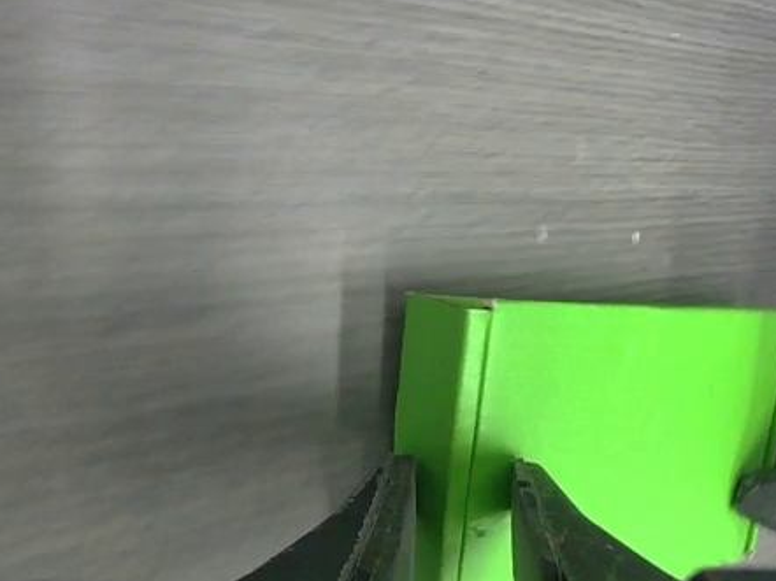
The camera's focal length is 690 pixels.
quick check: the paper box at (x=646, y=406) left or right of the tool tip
It's right for the paper box at (x=646, y=406).
